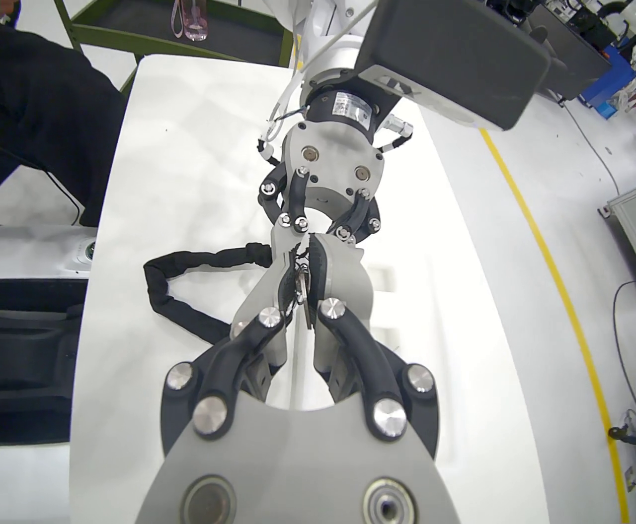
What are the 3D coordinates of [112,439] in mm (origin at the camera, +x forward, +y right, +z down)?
(238, -204, 195)

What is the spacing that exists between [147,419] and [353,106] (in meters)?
0.362

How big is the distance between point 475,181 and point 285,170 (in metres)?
1.857

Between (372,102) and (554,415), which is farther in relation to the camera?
(554,415)

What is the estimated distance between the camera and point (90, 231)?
0.504m

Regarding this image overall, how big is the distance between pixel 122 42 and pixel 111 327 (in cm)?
78.0

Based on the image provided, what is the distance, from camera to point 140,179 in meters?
0.339

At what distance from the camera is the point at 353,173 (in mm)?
167

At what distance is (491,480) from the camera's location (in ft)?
0.961

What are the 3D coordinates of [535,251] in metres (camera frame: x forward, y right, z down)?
(1.440, 1.486, -0.027)

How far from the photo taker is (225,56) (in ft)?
2.108

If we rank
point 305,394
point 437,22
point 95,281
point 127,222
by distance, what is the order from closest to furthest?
point 437,22 → point 305,394 → point 95,281 → point 127,222

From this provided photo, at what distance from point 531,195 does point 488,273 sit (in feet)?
3.191

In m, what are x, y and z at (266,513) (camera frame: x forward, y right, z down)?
(0.044, -0.008, 0.051)

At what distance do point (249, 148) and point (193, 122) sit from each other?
10.1 cm

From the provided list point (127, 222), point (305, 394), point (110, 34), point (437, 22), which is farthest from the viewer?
point (110, 34)

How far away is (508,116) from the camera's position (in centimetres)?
8.5

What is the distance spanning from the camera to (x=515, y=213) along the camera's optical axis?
1.533m

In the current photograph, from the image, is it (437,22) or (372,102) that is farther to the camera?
(372,102)

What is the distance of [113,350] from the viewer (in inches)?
10.48

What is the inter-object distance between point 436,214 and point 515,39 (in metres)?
0.409

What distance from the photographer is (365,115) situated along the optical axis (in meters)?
0.172

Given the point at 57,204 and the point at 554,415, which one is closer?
the point at 57,204
